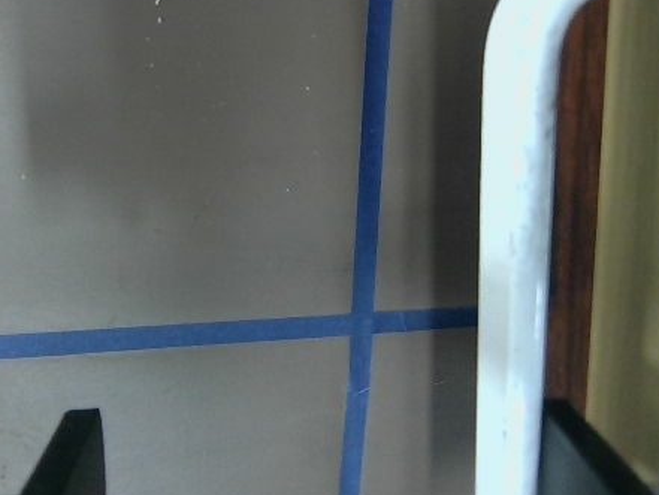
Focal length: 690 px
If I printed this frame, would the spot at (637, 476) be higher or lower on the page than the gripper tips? Lower.
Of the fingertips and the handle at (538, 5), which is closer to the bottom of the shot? The fingertips.
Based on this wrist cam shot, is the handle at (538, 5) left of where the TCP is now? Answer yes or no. No.
